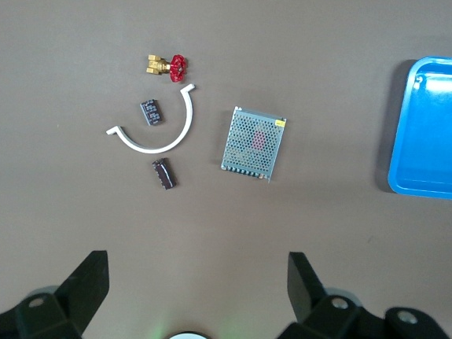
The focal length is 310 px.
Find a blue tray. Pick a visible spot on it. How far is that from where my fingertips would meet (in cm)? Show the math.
Where the fingertips would meet: at (197, 268), depth ≈ 16.4 cm
Blue tray: at (428, 161), depth ≈ 60.9 cm
Ahead = object depth − fingertip depth = 60.9 − 16.4 = 44.5 cm
Right of the fingertips ≈ 43.7 cm
Down from the fingertips ≈ -4.6 cm
Straight-line distance = √(ahead² + right² + down²) = √(44.5² + 43.7² + (-4.6)²) = 62.5 cm
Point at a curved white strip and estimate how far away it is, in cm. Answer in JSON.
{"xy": [115, 130], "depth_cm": 61.7}
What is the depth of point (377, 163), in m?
0.618
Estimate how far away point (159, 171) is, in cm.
62.3
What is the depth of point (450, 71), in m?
0.569
